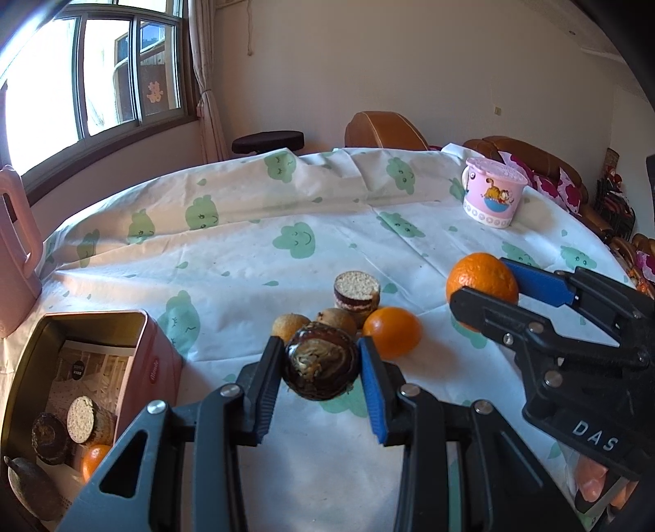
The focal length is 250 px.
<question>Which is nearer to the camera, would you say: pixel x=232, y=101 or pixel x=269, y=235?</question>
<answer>pixel x=269, y=235</answer>
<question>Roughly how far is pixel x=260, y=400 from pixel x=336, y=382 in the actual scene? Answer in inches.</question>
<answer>1.4</answer>
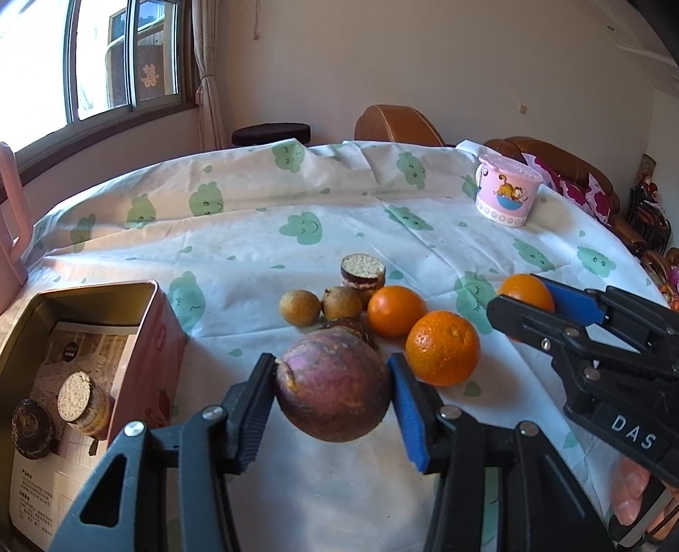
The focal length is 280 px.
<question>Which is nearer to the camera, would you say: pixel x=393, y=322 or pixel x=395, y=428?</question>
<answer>pixel x=395, y=428</answer>
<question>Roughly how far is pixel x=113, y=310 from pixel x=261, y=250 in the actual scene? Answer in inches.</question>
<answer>5.6</answer>
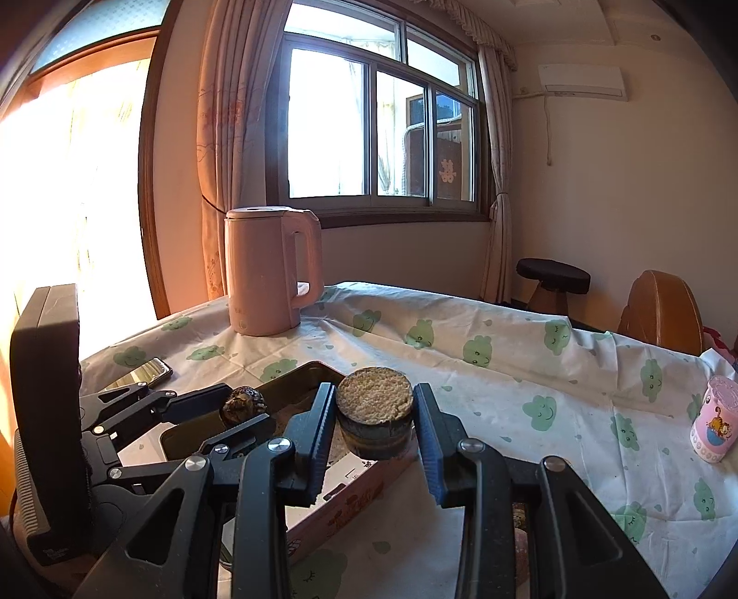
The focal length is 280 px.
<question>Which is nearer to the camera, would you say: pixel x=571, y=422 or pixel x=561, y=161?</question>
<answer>pixel x=571, y=422</answer>
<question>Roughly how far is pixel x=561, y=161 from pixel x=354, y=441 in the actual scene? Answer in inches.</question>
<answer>103.7</answer>
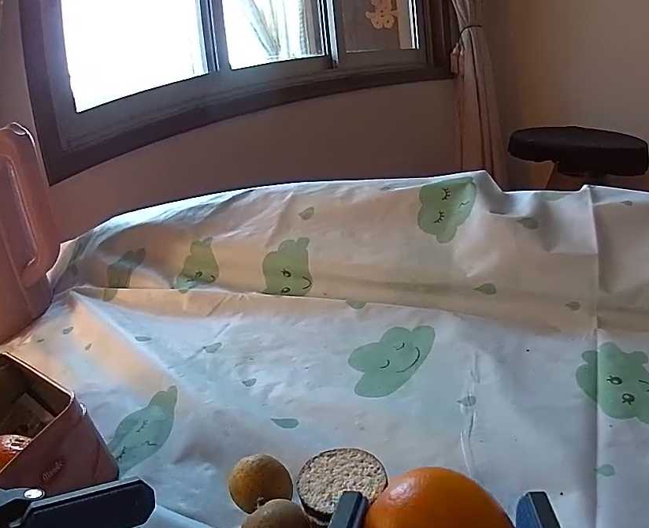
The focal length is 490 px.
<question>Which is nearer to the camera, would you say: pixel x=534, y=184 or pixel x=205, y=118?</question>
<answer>pixel x=205, y=118</answer>
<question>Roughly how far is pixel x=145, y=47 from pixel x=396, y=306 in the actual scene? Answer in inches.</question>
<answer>53.9</answer>
